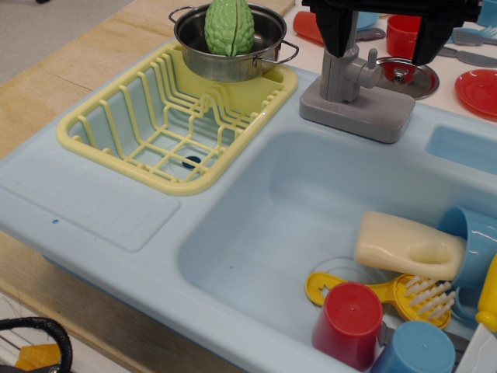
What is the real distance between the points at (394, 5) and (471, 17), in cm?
4.3
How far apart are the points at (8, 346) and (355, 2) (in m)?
0.283
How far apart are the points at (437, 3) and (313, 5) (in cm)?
7.2
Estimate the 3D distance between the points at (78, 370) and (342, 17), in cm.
25.6
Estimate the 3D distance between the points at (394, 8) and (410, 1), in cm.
1.0
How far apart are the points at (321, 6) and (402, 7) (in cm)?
4.7
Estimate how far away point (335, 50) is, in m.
0.315
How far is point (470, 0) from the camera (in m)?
0.258
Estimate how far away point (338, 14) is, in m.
0.280
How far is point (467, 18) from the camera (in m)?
0.267
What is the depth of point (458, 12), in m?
0.265
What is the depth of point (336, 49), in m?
0.314
